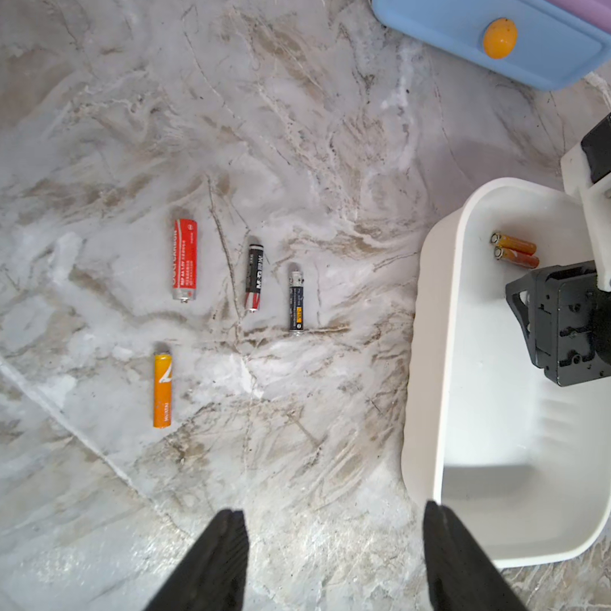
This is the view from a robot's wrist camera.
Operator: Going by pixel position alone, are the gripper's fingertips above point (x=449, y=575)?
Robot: Yep
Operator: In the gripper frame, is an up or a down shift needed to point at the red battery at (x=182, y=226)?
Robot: Up
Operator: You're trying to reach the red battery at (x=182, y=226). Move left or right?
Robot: Left
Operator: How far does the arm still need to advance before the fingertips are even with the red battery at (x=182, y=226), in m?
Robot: Roughly 0.174 m
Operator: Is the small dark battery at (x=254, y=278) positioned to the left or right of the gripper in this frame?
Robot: Left
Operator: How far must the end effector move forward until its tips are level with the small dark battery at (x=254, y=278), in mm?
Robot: Roughly 177 mm
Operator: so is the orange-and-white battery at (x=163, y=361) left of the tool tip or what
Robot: Yep
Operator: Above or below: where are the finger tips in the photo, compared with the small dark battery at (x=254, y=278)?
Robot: Below
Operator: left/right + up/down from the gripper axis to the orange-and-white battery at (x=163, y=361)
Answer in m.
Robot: Left by 0.108 m, down by 0.046 m
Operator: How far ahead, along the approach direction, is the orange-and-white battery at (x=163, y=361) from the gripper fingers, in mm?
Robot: Roughly 137 mm
